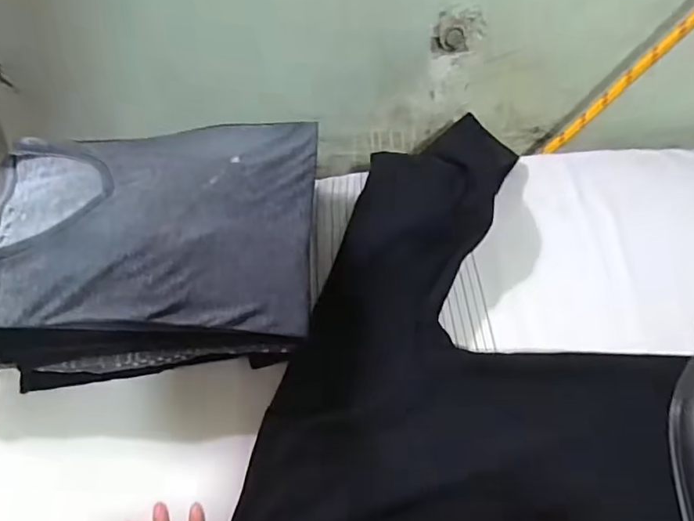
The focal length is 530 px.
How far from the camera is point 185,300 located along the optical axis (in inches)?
19.88

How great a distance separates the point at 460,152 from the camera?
595mm

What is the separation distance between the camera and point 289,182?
0.55m

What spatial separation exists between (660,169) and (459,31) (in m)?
0.32

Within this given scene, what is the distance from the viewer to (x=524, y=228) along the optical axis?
64.3 centimetres

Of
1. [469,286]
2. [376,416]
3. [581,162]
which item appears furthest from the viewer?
[581,162]

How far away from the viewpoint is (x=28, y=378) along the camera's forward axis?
1.931ft

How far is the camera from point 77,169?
55.2 cm

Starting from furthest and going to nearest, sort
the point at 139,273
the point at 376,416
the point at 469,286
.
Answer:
the point at 469,286 → the point at 376,416 → the point at 139,273

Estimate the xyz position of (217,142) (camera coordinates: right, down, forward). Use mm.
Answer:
(-144, -132, 590)

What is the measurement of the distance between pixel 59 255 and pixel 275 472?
300 mm

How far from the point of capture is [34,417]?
22.43 inches

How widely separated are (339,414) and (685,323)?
15.59 inches

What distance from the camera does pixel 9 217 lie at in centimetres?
53.6

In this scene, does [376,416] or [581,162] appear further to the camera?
[581,162]

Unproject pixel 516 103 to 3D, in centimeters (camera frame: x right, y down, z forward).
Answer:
(24.3, -22.6, 75.4)

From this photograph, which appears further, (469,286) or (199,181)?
(469,286)

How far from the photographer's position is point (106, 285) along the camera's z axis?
0.50m

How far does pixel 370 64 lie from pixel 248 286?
384 millimetres

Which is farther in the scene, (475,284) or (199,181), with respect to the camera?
(475,284)

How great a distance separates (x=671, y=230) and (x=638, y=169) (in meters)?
0.11

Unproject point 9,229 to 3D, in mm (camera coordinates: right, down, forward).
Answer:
(-334, -31, 527)

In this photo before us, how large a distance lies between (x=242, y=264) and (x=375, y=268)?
15.1cm
